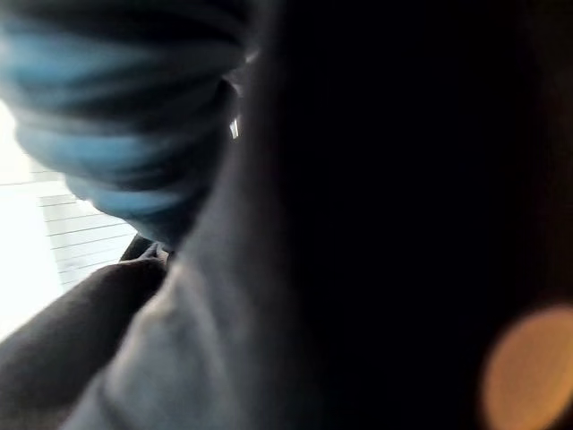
1. Quick one: depth of the spot at x=179, y=347?
1: 37 mm 2: 73 mm 3: 52 mm 4: 104 mm
1
2. Checking: how far is the spot at x=566, y=165 from my camera right now?
1: 14 mm 2: 25 mm 3: 46 mm
3
3. The spot at x=125, y=99 is how far from the camera?
1: 52 mm 2: 26 mm
1
4. Tell me the distance from the viewpoint to the spot at x=243, y=138.
1: 47 mm 2: 25 mm 3: 90 mm
1
5. How far is it from the spot at x=179, y=347 over to the spot at x=286, y=67?
1: 6 mm 2: 12 mm 3: 23 mm 4: 45 mm
4
6. Work out how far the spot at x=157, y=391 is from the camera's viewpoint.
1: 75 mm 2: 35 mm
2
7. Give me the range from the camera to the spot at x=286, y=67.
1: 96 mm 2: 46 mm
2
